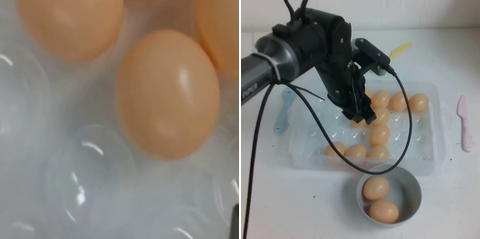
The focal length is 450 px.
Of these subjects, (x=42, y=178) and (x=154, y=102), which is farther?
(x=42, y=178)

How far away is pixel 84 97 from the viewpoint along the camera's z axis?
221mm

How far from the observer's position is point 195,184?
0.22m

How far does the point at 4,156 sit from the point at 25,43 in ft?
0.19

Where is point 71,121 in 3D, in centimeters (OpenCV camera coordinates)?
(-2.4, 0.1, 22.4)

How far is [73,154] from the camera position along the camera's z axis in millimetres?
225

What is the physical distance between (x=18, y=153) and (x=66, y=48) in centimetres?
7.4

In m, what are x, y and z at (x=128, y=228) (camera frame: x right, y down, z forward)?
(0.005, 0.055, 0.223)

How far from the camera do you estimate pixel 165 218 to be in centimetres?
22.0

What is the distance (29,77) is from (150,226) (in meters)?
0.10

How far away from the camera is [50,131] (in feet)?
0.74

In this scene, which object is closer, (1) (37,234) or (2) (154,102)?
(2) (154,102)

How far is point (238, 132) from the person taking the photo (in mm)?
213

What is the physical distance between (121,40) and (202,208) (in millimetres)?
89

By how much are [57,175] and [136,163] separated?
0.135 feet

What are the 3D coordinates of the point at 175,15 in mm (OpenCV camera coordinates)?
(26, -49, 211)

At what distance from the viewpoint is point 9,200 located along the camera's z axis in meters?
0.23

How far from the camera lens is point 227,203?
0.693ft

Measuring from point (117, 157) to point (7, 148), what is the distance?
2.22 inches

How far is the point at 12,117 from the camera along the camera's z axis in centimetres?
22.7
